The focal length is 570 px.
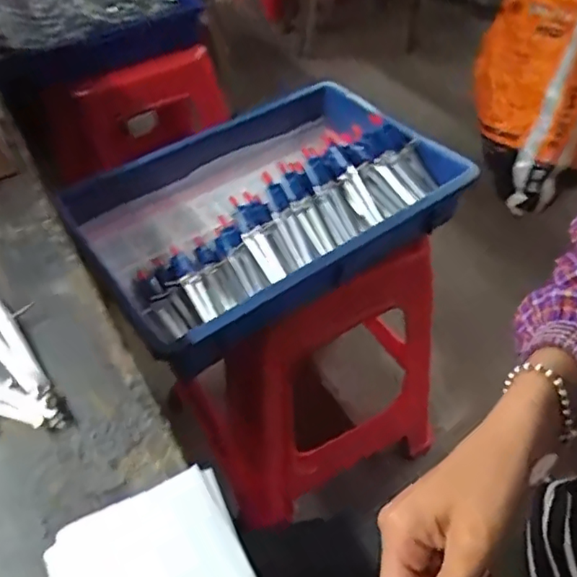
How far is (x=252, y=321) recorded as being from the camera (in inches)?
22.01

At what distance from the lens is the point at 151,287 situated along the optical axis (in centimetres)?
63.1

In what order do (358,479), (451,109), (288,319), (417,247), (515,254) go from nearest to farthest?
(288,319) → (417,247) → (358,479) → (515,254) → (451,109)

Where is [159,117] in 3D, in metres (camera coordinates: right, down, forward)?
(-0.251, -0.332, 1.118)

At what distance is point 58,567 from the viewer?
1.032 ft

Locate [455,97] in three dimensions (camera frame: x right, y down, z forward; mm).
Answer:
(618, -709, 2128)

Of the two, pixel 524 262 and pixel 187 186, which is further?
pixel 524 262

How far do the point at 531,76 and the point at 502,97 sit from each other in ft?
0.256

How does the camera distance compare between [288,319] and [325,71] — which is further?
[325,71]

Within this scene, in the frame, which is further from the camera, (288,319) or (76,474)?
(288,319)

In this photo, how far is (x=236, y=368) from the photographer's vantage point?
62.3 centimetres

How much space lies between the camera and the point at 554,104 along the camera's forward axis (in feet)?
4.261

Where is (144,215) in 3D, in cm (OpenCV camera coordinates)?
(-18.3, -9.3, 73.1)

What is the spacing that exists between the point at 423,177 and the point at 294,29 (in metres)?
1.230

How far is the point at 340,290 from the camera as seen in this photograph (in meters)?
0.639

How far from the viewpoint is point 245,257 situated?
2.151ft

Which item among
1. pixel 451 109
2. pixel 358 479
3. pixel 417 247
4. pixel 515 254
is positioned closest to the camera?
pixel 417 247

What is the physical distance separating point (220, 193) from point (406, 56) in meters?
1.398

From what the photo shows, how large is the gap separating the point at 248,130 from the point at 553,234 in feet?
3.079

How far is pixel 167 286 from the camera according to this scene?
634mm

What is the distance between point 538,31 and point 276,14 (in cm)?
152.3

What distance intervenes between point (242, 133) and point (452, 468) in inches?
22.40

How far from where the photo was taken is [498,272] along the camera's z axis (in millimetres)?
1418
